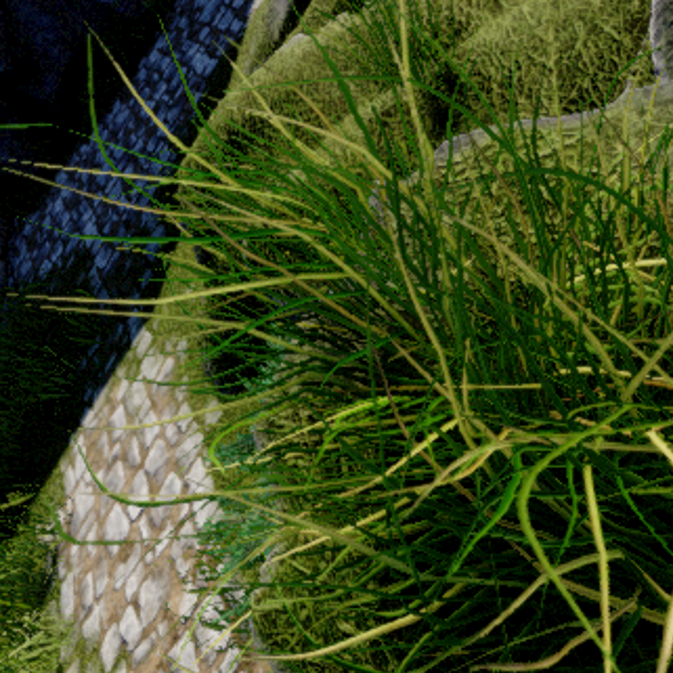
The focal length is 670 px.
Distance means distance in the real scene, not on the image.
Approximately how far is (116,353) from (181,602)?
3.36m

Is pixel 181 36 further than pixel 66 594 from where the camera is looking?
Yes

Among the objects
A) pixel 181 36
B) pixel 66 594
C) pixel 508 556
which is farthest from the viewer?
pixel 181 36

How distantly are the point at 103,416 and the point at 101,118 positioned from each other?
6069 mm

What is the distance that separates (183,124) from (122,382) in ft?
11.5

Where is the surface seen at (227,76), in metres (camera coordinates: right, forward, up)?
(-1.31, 8.19, 3.25)

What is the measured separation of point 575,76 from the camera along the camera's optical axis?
11.0 feet

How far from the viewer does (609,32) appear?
3300mm

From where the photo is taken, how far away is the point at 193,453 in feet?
18.1

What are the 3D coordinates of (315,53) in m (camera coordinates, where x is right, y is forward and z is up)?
(-0.14, 4.73, 2.07)

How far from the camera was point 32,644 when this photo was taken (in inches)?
243

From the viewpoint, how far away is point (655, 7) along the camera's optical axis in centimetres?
247

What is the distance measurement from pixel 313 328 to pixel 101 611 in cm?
495

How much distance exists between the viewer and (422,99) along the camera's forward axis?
12.9 feet

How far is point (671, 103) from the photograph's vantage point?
5.16ft

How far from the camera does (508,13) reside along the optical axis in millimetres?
3762

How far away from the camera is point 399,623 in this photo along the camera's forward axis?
3.71 ft

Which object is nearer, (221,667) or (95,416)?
(221,667)

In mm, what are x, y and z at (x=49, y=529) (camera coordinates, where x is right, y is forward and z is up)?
(-2582, 6771, -1713)

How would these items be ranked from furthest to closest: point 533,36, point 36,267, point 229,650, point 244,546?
point 36,267 > point 229,650 > point 533,36 > point 244,546

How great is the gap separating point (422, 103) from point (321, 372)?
116 inches

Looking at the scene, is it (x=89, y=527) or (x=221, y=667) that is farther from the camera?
(x=89, y=527)

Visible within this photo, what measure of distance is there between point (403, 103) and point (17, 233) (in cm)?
979
